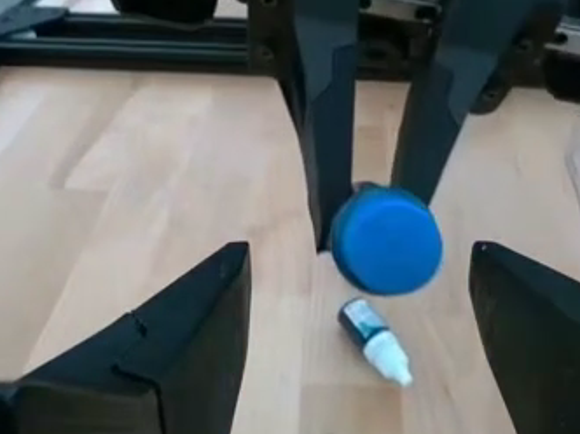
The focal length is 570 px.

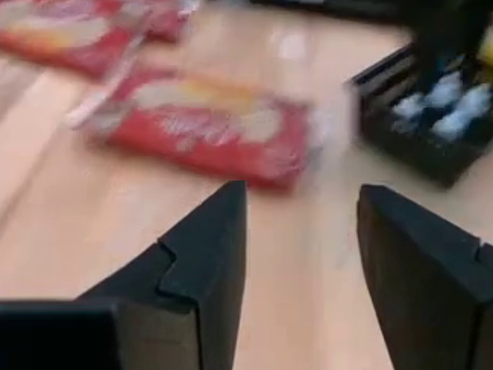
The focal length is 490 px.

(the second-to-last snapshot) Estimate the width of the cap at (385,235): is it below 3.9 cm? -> Yes
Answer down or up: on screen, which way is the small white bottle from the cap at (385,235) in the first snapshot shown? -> down
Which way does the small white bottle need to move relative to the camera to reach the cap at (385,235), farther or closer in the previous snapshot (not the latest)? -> closer
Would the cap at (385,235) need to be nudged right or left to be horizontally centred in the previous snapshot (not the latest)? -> left
